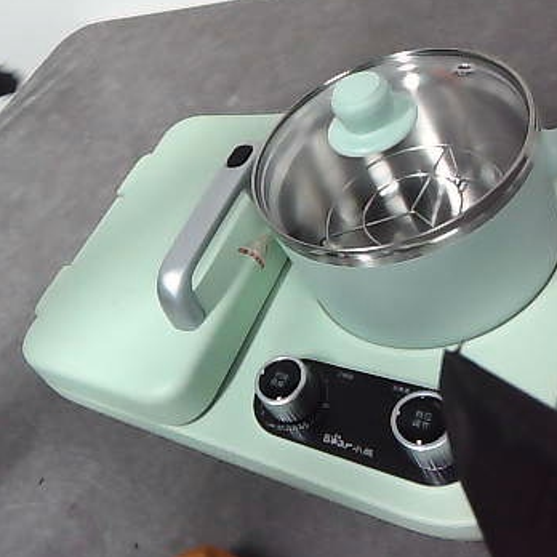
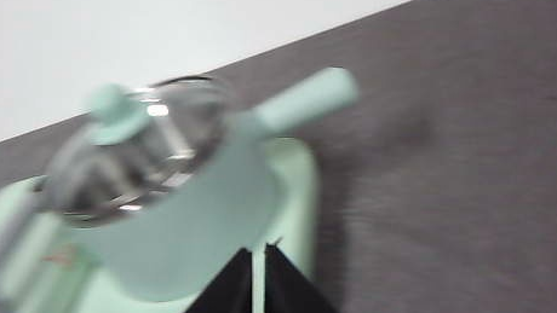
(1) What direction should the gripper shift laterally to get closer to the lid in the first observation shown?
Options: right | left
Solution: right
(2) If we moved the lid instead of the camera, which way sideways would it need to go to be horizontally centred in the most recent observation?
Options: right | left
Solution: right
